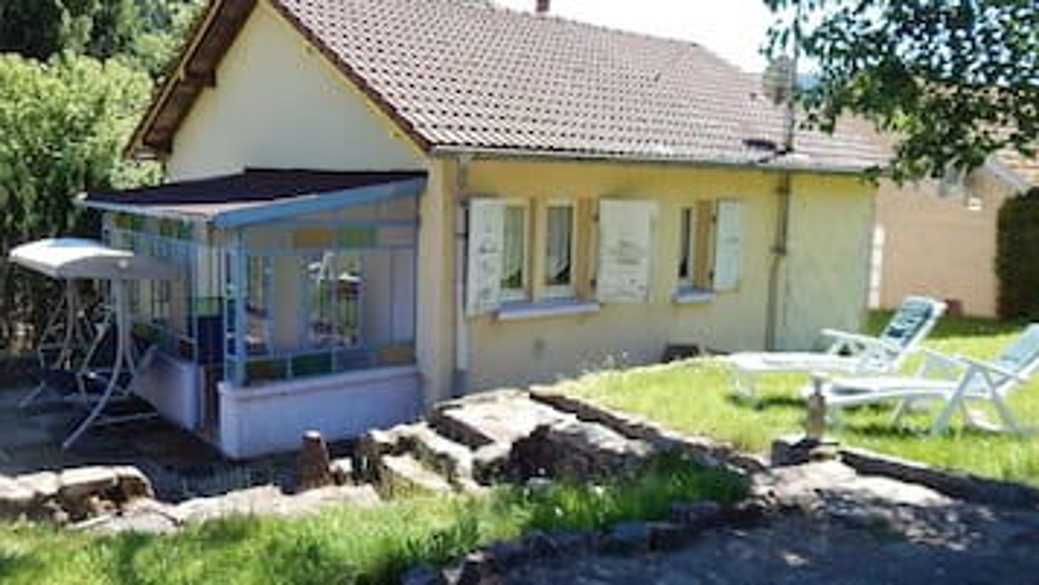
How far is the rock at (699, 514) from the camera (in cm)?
609.8
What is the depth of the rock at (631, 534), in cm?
564.8
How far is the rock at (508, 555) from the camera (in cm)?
533.2
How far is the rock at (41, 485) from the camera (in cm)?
864.8
